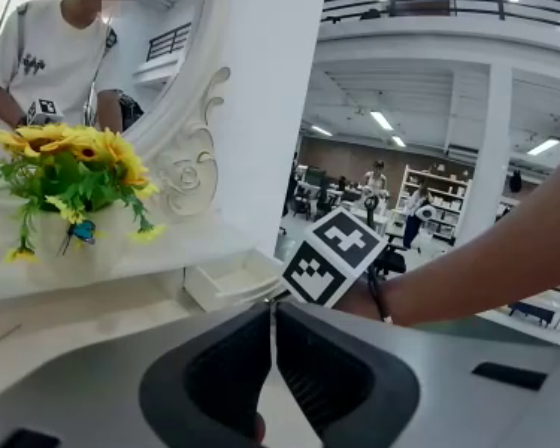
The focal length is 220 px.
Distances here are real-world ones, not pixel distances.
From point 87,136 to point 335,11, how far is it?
3.792 meters

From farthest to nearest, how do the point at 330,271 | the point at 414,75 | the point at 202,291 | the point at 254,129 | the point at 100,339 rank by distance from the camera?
the point at 414,75 → the point at 254,129 → the point at 202,291 → the point at 100,339 → the point at 330,271

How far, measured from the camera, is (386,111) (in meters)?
3.758

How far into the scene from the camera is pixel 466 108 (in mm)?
2664

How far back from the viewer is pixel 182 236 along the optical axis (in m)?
0.376

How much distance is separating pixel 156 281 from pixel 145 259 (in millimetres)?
98

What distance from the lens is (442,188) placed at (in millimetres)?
4769

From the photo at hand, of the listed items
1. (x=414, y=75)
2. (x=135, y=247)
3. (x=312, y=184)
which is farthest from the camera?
(x=312, y=184)

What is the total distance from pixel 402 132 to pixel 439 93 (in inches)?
70.16

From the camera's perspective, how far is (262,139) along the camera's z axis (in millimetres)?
566

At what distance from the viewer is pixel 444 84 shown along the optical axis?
92.00 inches

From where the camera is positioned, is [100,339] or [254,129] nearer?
[100,339]

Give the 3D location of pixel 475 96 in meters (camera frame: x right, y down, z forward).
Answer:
(2.725, -1.655, 2.195)

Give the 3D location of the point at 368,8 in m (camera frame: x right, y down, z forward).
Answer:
(1.240, -2.897, 2.112)

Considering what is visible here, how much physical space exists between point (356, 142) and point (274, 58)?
5002mm

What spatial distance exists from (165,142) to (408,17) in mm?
2937

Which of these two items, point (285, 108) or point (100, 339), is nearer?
point (100, 339)

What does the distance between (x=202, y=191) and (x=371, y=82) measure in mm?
3855

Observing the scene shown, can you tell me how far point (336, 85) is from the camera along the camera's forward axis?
3.475 meters

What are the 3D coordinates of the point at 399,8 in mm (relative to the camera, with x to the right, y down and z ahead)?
(1526, -2620, 1827)

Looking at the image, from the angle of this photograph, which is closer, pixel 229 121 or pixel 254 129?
pixel 229 121

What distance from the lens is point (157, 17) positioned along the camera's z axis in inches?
9.96

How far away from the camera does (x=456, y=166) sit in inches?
176.60
